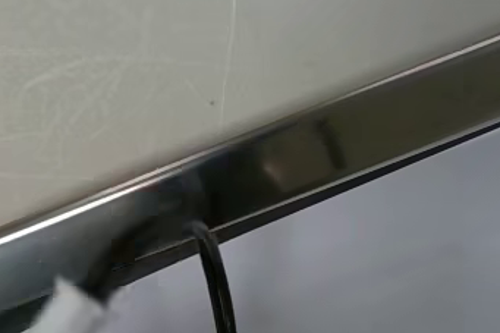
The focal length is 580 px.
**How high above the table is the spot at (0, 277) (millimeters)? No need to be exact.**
29

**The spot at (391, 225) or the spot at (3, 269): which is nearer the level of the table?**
spot at (391, 225)

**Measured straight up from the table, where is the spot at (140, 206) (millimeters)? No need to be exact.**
28

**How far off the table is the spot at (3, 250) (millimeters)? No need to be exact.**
29

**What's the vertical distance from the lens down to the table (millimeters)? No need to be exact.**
116

